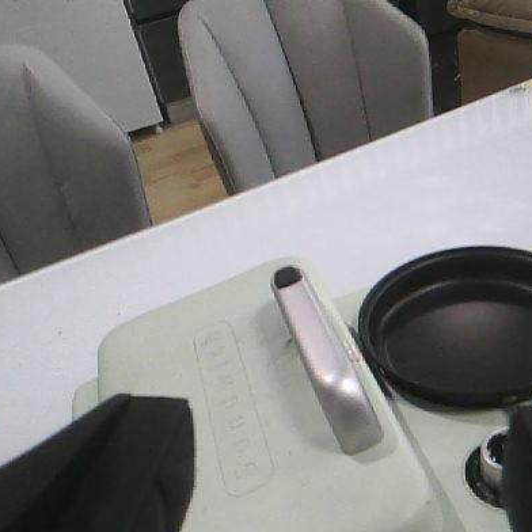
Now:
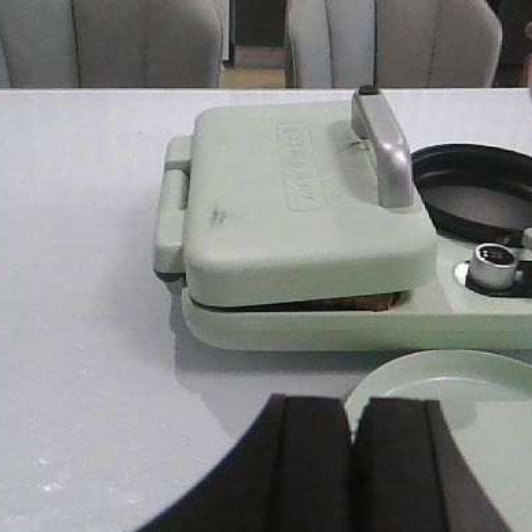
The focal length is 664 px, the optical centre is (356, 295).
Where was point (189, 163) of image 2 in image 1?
hidden
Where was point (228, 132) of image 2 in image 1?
[138, 366]
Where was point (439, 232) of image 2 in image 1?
[428, 406]
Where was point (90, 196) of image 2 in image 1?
[15, 453]
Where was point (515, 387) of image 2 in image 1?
out of view
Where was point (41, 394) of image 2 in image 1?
out of view
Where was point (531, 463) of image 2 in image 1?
out of view
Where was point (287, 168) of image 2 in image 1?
[216, 414]
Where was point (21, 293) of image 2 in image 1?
out of view
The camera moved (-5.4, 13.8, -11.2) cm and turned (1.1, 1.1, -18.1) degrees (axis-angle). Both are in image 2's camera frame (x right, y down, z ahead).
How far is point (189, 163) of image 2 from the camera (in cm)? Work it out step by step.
In image 1: hidden, so can't triangulate
Depth by eye ~ 52.5 cm
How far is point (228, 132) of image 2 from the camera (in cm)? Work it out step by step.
In image 1: (138, 366)
Lens distortion: small
Corrected for the turn = (138, 366) rotated by (-1.1, -1.1, 18.1) degrees = (110, 305)
Parallax in y = 305 - 132 = 173 px
Pixels from centre = 305 - 295 = 10 px
Depth = (focal length * move down - pixels from centre * move ahead) / parallax = (664 * 13.8 - 10 * (-11.2)) / 173 = (9163.2 - (-112)) / 173 = 9275.2 / 173 = 53.6 cm
